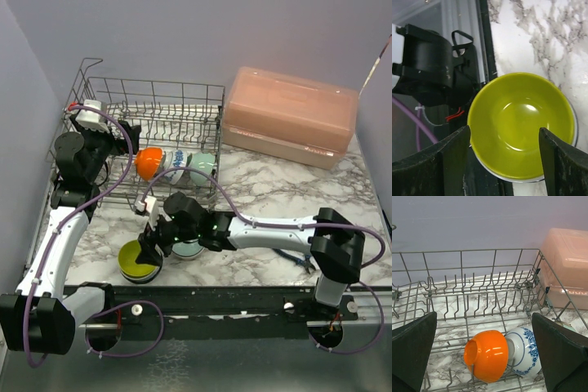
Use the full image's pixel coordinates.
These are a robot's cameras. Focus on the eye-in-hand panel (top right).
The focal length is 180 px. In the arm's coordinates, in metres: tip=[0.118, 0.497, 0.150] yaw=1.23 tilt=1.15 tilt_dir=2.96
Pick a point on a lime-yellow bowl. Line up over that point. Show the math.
Lime-yellow bowl: pixel (522, 116)
Spot straight below the gripper: (528, 139)
Gap right in the picture ≈ -0.006 m
Gap up in the picture ≈ 0.030 m
Picture right, in the arm's axes = (cos(yaw), sin(yaw)) = (cos(1.23), sin(1.23)) = (0.334, 0.942)
Picture up, in the arm's axes = (-sin(yaw), cos(yaw)) = (-0.942, 0.334)
Move = gap right * picture right + gap up * picture up = -0.006 * (0.334, 0.942) + 0.030 * (-0.942, 0.334) = (-0.030, 0.004) m
Goal = tip + move = (0.118, 0.497) + (-0.030, 0.004) = (0.088, 0.501) m
Length of the move = sqrt((-0.030)^2 + 0.004^2) = 0.030 m
Lined up already (within 0.02 m)? 0.030 >= 0.02, so no
